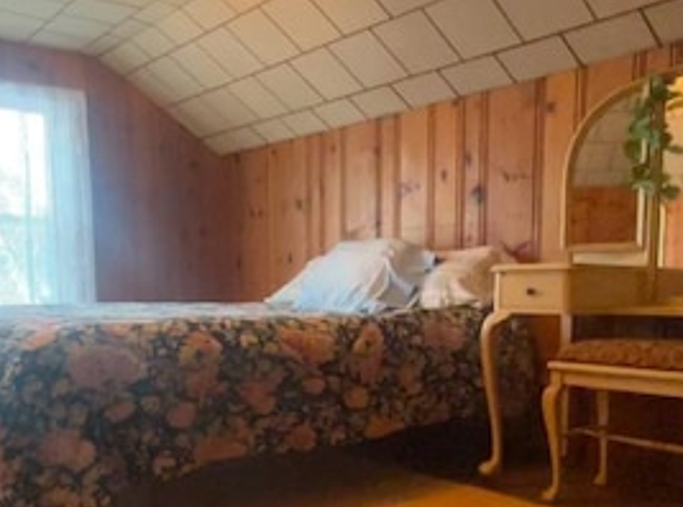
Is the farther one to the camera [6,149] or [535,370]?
[6,149]

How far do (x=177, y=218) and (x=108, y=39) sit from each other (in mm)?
1146

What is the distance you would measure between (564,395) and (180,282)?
3.00m

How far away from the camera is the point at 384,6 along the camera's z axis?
309 centimetres

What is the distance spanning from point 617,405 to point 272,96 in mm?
2487

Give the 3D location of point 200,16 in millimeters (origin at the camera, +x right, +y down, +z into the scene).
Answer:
(-728, -1169, 3706)

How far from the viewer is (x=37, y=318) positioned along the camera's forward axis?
7.15ft

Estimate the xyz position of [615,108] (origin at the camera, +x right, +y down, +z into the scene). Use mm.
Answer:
(1008, -507, 2681)

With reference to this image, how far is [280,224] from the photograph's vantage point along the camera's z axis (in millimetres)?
4417

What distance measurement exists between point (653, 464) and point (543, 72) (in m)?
1.64

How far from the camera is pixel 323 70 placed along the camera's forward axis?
11.9 ft

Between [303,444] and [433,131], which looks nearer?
[303,444]

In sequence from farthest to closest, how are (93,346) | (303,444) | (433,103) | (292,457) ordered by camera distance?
(433,103) → (292,457) → (303,444) → (93,346)

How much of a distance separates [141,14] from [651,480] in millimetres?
3277

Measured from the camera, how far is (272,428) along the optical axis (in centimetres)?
206

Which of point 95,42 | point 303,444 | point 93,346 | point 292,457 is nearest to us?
point 93,346

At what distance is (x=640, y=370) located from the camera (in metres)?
2.06

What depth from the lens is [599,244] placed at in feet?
8.68

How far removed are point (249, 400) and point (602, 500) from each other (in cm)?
125

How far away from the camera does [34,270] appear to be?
13.3 ft

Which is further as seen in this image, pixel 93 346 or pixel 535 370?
pixel 535 370

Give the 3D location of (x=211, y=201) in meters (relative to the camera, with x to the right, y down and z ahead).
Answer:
(-0.91, -0.32, 4.79)

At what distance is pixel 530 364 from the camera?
279cm
